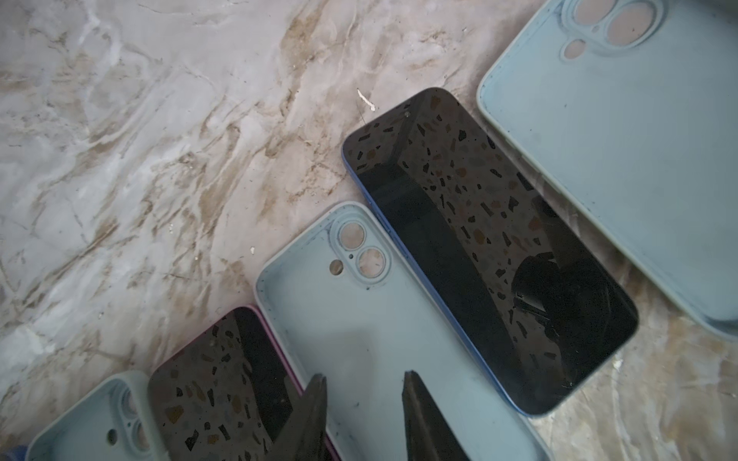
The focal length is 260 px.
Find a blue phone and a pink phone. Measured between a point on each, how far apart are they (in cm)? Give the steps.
Blue phone: at (479, 247), depth: about 12.6 cm
Pink phone: at (224, 379), depth: about 13.0 cm
Gap in the image plane: about 14.1 cm
Depth gap = 13.0 - 12.6 = 0.4 cm
Straight-line distance = sqrt(gap in the image plane^2 + depth gap^2) = sqrt(14.1^2 + 0.4^2) = 14.1 cm
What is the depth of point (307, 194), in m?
0.155
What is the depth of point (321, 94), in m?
0.169
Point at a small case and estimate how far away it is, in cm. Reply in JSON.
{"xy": [367, 339], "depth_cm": 13.2}
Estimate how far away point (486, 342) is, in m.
0.116
